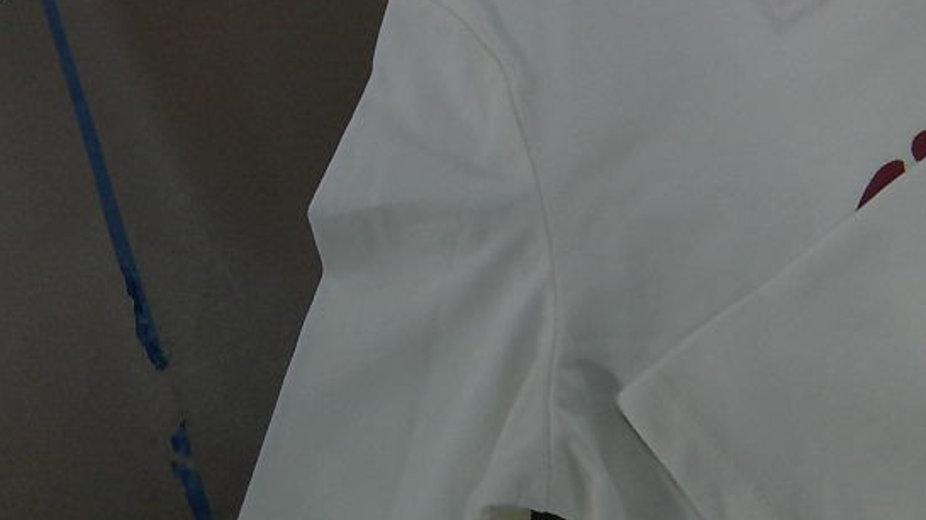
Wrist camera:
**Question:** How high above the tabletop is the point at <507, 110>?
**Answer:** 0mm.

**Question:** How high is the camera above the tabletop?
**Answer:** 259mm.

